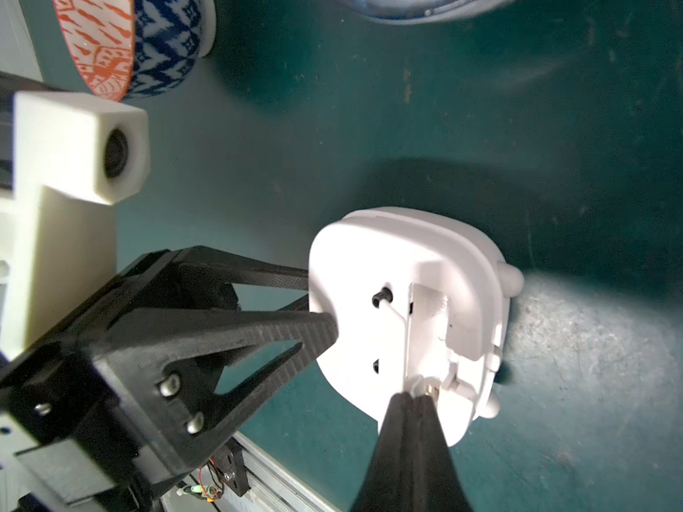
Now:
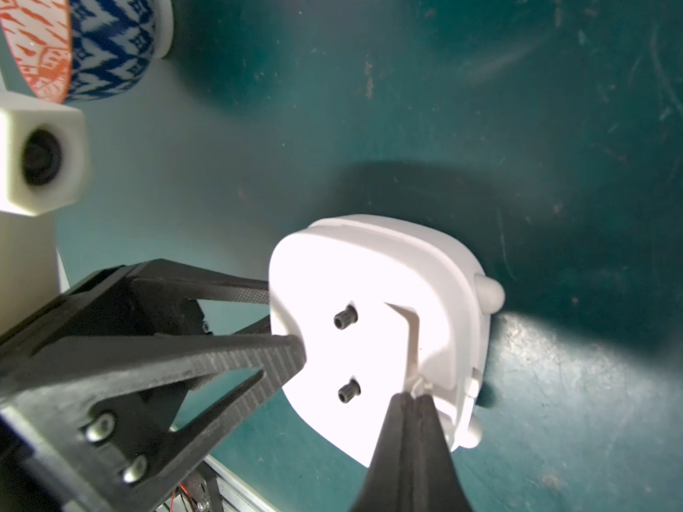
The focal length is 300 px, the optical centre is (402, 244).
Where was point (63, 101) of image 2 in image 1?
[121, 99]
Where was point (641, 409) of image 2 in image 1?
[653, 393]
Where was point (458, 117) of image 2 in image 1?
[491, 124]
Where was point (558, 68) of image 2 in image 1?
[589, 82]
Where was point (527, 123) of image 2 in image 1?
[557, 132]
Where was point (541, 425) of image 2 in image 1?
[558, 406]
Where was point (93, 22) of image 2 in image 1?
[153, 28]
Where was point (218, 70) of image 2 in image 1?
[258, 71]
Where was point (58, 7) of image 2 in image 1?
[126, 16]
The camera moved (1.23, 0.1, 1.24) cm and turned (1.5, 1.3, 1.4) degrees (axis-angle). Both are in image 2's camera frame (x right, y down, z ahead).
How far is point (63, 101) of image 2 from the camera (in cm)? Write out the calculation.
In image 1: (121, 99)
Lens distortion: small, but non-square pixels can throw off triangulation
Depth ~ 15.8 cm
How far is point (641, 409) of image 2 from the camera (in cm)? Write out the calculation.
In image 1: (653, 393)
Lens distortion: small, but non-square pixels can throw off triangulation
Depth ~ 10.6 cm
